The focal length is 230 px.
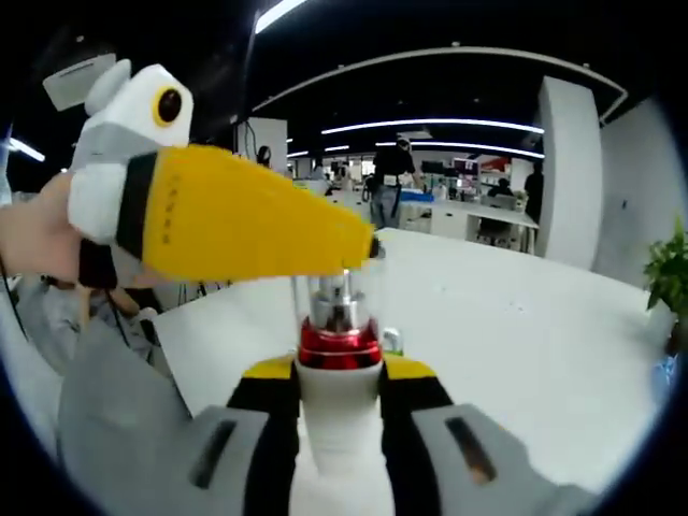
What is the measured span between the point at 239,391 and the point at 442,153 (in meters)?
6.082

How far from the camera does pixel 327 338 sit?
86 mm

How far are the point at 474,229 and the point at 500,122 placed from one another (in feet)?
9.289

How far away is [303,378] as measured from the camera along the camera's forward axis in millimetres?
87

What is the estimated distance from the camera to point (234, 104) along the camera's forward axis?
0.382m

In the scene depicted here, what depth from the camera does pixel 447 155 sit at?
190.33 inches

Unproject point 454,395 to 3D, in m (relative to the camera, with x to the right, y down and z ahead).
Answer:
(0.160, 0.198, 0.249)

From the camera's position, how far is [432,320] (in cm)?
43.0

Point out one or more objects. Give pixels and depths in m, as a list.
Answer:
- skincare bottle [337,403]: 0.085 m

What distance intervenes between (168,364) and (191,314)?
0.178 m

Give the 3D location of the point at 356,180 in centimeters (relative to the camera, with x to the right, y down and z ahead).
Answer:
(30.7, -168.7, 474.4)

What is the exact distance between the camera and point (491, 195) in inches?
122.85

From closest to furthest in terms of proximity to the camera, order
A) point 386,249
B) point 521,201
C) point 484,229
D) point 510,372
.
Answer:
point 510,372, point 386,249, point 484,229, point 521,201

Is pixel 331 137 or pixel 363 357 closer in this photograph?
pixel 363 357

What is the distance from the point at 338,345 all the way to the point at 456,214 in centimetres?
236.7

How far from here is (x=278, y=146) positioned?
4354mm

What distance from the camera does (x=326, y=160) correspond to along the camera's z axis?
5.162 metres

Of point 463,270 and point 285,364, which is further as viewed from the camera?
point 463,270
